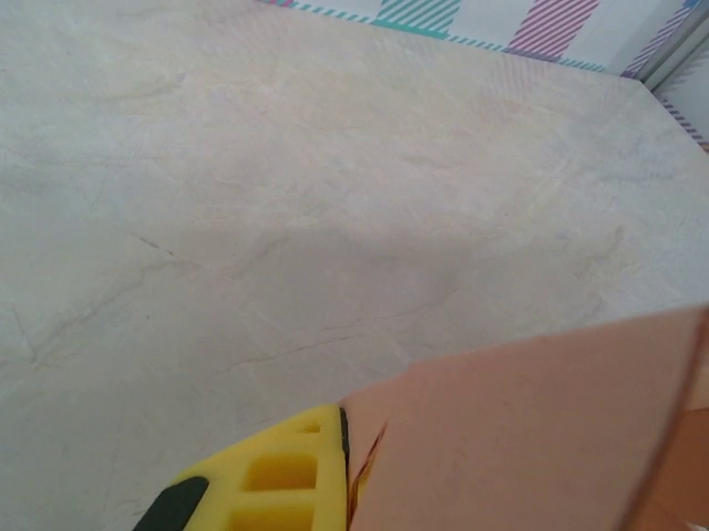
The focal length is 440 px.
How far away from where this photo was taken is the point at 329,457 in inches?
2.67

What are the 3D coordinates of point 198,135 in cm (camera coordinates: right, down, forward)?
(-8.9, -7.9, 25.9)

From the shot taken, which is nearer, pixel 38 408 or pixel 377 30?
pixel 38 408

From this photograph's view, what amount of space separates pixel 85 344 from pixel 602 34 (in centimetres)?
64.2

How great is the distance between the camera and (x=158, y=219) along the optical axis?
0.218m

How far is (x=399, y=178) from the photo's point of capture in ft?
0.971

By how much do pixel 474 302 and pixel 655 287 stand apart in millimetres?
169

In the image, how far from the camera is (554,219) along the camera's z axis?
32.8 cm

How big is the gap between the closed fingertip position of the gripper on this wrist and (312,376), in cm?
10.7

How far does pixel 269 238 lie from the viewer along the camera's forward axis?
0.233 meters

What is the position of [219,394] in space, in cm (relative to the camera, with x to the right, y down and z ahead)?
(-5.3, 5.3, 18.0)

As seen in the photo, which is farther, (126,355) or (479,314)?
(479,314)

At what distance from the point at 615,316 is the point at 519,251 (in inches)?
3.03

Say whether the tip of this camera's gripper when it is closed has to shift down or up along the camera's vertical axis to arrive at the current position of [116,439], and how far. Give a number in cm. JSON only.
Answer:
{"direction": "down", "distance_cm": 2.9}

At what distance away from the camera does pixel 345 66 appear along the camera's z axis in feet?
1.163

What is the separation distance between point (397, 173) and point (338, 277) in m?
0.103

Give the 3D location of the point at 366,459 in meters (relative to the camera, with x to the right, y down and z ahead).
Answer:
(0.003, 0.030, 0.068)

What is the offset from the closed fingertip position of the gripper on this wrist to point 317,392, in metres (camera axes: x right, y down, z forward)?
(-0.015, 0.021, 0.101)

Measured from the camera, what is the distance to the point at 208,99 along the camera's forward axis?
0.280 m

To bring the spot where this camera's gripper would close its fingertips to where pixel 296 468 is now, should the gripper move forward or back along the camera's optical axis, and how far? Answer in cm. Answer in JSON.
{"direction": "back", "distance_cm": 2.2}

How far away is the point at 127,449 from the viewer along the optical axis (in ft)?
0.521

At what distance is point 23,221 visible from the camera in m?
0.195

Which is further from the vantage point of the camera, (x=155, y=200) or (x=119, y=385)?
(x=155, y=200)

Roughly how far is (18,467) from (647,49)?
2.491ft

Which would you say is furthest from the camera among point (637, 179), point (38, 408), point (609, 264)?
point (637, 179)

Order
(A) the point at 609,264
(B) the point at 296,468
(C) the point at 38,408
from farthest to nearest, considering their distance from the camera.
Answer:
(A) the point at 609,264
(C) the point at 38,408
(B) the point at 296,468

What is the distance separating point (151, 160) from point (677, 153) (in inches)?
21.01
